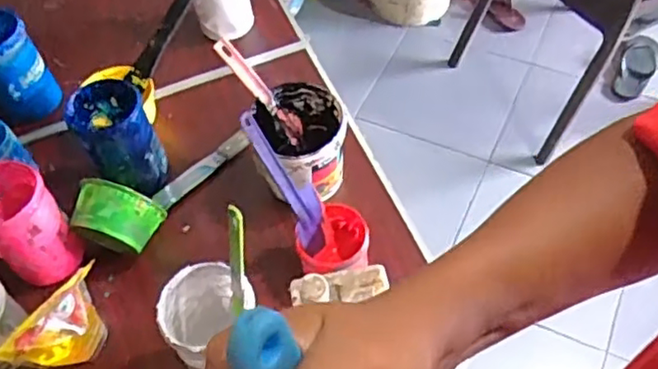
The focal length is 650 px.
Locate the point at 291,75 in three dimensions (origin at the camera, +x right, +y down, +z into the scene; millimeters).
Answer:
(-61, -179, 1055)

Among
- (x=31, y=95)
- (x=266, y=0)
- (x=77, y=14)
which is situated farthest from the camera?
(x=77, y=14)

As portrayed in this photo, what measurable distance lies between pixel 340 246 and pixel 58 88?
51.6 cm

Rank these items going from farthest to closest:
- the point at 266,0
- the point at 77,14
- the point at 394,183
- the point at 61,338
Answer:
the point at 394,183 > the point at 77,14 > the point at 266,0 > the point at 61,338

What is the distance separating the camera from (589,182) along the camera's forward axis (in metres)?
0.354

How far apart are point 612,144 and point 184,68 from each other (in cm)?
91.9

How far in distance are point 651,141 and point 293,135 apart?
1.887ft

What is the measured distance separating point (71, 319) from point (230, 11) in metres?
0.551

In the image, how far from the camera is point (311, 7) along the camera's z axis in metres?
2.046

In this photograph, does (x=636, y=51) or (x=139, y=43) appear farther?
(x=636, y=51)

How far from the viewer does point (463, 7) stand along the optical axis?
81.76 inches

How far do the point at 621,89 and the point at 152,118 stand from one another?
1.405m

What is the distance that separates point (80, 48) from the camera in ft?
4.090

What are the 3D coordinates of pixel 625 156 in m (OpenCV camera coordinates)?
(0.162, -0.015, 0.353)

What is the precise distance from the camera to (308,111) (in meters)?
0.887

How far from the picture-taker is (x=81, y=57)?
4.087 ft

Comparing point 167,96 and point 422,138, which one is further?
point 422,138

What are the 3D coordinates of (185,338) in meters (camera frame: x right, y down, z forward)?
(-0.162, 0.175, 0.731)

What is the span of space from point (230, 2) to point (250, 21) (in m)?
0.043

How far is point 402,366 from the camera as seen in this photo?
22.8 cm

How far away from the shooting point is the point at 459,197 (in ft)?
5.725

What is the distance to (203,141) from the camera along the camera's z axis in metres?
0.995

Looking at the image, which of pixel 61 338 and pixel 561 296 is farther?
pixel 61 338
